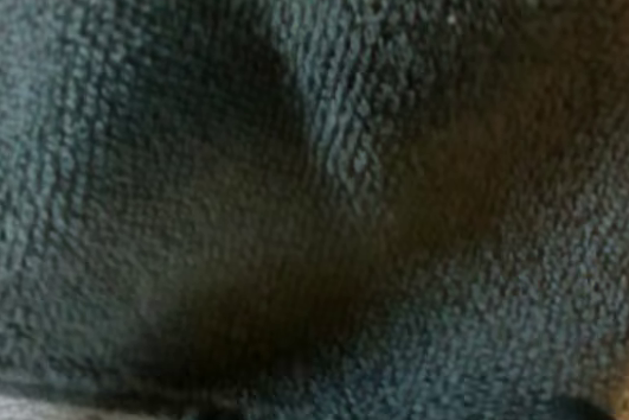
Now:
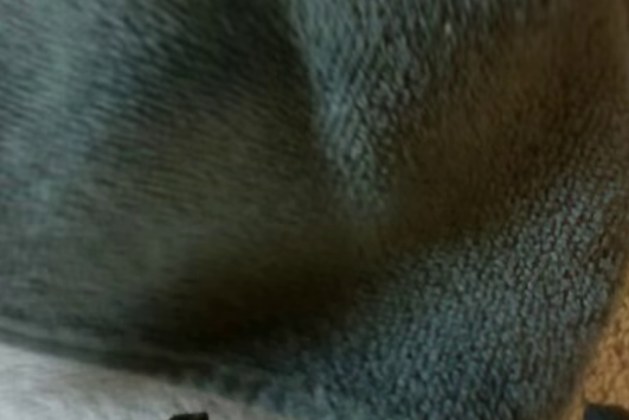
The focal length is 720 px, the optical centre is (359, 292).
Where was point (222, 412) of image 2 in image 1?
out of view
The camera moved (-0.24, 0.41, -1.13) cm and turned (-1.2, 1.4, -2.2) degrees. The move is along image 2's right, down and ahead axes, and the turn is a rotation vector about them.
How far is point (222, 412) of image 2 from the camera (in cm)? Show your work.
Match in image 1: out of view, so can't triangulate
Depth ≈ 15.8 cm
